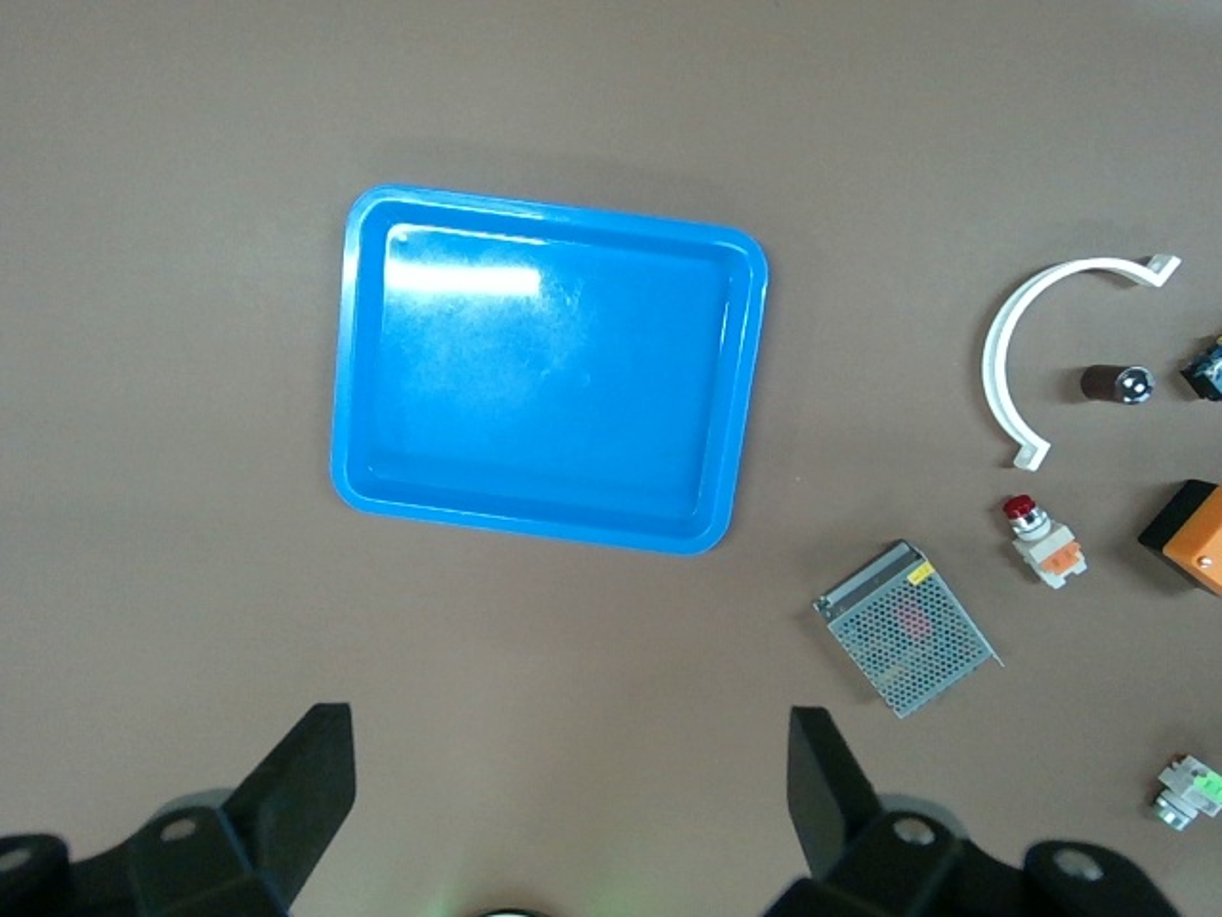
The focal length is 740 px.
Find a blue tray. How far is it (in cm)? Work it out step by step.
Location: (545, 371)
Opposite edges: (339, 343), (748, 396)
Size in the image = sqrt((748 - 339)^2 + (396 - 343)^2) = 412 px
Physical size ≈ 33.3 cm
Depth = focal length * physical size / size in the image = 740 * 33.3 / 412 = 59.8 cm
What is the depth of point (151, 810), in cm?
70.0
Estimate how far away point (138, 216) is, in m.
0.61
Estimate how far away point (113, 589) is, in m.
0.66
